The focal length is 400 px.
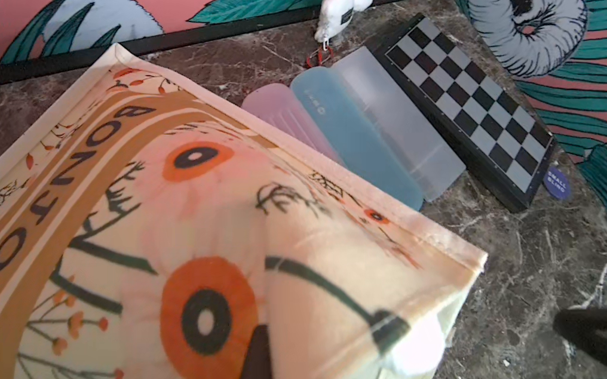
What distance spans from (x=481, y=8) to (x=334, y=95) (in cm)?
44.3

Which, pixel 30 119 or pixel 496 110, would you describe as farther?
pixel 496 110

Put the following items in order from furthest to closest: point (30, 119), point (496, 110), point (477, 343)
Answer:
point (496, 110), point (477, 343), point (30, 119)

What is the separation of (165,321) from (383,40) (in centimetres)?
58.1

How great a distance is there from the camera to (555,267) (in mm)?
583

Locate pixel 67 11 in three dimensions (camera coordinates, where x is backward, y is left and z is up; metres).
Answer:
(-0.404, 0.261, 0.183)

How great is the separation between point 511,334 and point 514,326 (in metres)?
0.01

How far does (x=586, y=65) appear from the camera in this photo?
662mm

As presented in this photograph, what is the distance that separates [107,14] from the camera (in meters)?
0.43

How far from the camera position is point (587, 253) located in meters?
0.61

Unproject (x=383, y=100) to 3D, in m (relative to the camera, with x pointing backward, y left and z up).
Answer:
(-0.545, -0.108, 0.116)

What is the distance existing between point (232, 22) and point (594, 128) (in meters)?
0.62

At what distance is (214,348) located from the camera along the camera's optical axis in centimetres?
12.2

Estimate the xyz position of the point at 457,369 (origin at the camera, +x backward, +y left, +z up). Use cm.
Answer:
(-48.3, -16.4, -17.7)

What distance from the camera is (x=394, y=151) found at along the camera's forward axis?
1.731 feet

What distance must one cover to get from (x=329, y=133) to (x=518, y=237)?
0.961 ft

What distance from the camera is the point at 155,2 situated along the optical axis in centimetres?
45.5

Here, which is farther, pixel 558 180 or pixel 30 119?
pixel 558 180

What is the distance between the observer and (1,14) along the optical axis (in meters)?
0.37

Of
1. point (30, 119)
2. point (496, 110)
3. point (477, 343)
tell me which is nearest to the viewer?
point (30, 119)

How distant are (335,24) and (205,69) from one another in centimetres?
19.5

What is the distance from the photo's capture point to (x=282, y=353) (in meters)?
0.08
